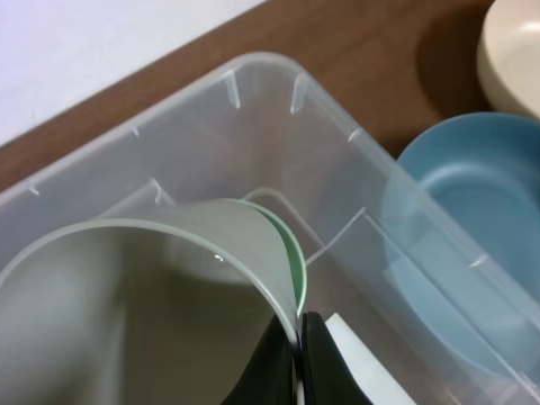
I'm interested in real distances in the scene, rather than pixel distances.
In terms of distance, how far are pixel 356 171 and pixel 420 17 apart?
0.31 metres

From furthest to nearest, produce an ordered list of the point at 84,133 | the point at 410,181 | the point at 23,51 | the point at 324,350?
the point at 84,133
the point at 23,51
the point at 410,181
the point at 324,350

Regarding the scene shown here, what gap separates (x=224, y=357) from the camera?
0.14 meters

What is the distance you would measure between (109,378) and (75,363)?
1.3cm

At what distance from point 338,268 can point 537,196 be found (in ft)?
0.63

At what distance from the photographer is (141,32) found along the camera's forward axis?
1.118ft

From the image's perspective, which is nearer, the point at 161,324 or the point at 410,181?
the point at 161,324

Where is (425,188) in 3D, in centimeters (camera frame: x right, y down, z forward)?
(13.4, -1.2, 30.4)

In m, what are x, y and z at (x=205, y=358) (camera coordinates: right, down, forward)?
(-0.024, 0.059, 0.140)

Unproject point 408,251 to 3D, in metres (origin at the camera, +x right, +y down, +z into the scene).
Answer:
(0.075, 0.026, 0.192)

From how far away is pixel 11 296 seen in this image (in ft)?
0.34

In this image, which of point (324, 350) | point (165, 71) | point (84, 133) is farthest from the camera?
point (165, 71)

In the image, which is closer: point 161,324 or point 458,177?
point 161,324

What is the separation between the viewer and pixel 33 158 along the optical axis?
334 mm

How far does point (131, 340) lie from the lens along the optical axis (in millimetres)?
135

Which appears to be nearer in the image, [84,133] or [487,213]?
[487,213]

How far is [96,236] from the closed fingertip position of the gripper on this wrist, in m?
0.07

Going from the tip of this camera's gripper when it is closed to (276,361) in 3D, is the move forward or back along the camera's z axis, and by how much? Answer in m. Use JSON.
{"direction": "back", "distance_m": 0.027}

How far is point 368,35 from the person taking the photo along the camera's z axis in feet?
1.27

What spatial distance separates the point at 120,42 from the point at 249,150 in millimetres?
175

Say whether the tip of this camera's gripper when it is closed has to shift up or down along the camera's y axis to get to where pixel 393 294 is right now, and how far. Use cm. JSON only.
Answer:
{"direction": "down", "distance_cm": 3.1}

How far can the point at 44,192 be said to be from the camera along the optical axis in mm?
170

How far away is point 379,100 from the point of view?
35.3 cm

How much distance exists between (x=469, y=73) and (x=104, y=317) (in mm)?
396

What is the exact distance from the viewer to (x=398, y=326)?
10.44 inches

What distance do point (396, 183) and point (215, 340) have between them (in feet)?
0.35

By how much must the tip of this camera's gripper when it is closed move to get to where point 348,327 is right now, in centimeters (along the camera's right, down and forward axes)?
(5.1, 5.9, 17.1)
